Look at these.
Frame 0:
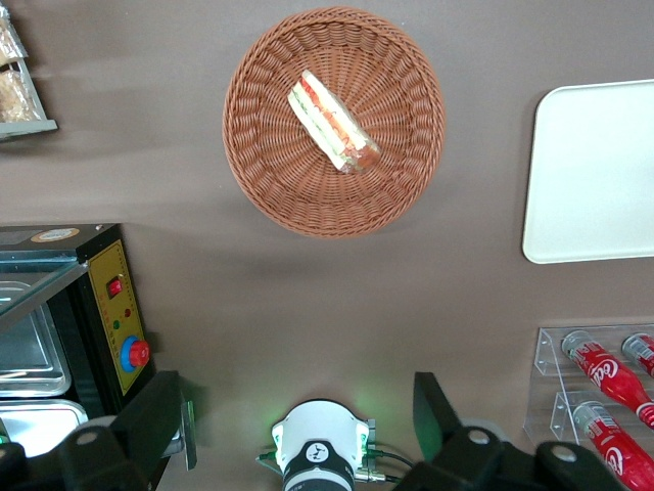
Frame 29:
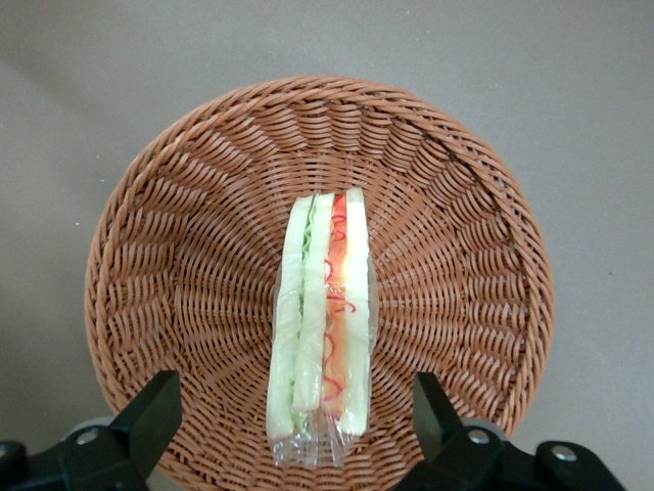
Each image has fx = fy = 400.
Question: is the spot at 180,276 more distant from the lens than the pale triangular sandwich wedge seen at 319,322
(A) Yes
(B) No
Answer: (A) Yes

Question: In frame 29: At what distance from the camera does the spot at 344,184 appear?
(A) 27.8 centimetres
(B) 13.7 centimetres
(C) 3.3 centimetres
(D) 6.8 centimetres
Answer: (A) 27.8 centimetres

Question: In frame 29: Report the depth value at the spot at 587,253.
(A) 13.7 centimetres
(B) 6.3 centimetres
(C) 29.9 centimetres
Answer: (C) 29.9 centimetres

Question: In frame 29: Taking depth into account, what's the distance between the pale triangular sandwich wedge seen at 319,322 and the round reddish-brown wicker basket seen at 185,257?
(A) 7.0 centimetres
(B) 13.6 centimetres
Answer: (B) 13.6 centimetres

